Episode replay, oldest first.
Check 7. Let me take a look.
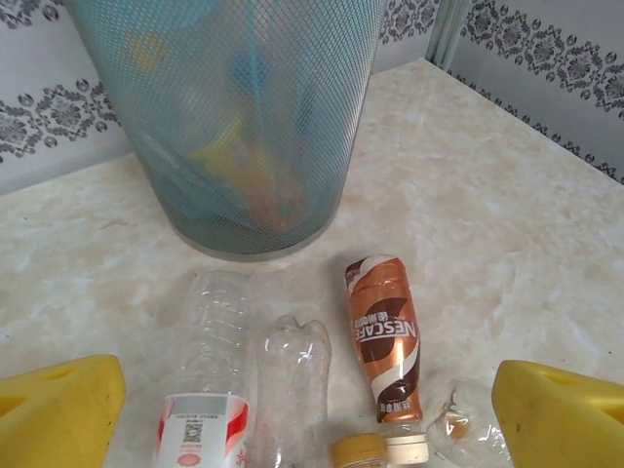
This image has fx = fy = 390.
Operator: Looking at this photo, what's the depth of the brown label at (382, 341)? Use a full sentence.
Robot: In camera coordinates, the brown label at (382, 341) has a depth of 12.1 inches.
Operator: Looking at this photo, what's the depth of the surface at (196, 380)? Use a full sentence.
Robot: From where the picture was taken, the surface at (196, 380) is about 12.9 inches away.
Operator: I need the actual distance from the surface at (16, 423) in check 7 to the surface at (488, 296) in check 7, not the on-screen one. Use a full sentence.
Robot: Taking depth into account, the surface at (16, 423) in check 7 and the surface at (488, 296) in check 7 are 16.2 inches apart.
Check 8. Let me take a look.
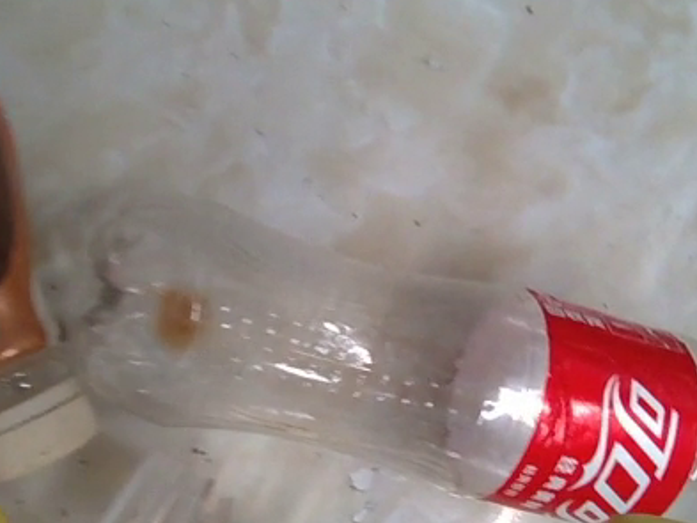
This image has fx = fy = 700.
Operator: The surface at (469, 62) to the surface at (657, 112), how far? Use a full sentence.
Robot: The direct distance between the surface at (469, 62) and the surface at (657, 112) works out to 3.1 inches.
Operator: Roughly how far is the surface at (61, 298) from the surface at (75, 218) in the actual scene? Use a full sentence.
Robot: The straight-line distance between the surface at (61, 298) and the surface at (75, 218) is 1.0 inches.
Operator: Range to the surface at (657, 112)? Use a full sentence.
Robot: The z-distance from the camera to the surface at (657, 112) is 11.0 inches.
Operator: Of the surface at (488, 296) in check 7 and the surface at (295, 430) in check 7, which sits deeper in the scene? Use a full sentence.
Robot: Comparing the surface at (295, 430) in check 7 and the surface at (488, 296) in check 7, the more distant object is the surface at (488, 296) in check 7.
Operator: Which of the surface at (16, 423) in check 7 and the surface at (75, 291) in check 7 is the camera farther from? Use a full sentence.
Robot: Of the surface at (16, 423) in check 7 and the surface at (75, 291) in check 7, the camera is farther from the surface at (75, 291) in check 7.
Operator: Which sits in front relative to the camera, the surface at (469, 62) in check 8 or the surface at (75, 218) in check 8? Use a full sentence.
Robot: Between the surface at (469, 62) in check 8 and the surface at (75, 218) in check 8, the one that comes first in depth is the surface at (75, 218) in check 8.
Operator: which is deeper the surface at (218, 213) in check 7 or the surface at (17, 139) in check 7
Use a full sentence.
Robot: Comparing the surface at (17, 139) in check 7 and the surface at (218, 213) in check 7, the more distant object is the surface at (17, 139) in check 7.
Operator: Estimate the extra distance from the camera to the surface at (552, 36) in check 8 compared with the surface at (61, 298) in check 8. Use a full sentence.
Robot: The surface at (552, 36) in check 8 is more remote from the camera than the surface at (61, 298) in check 8 by 2.5 inches.
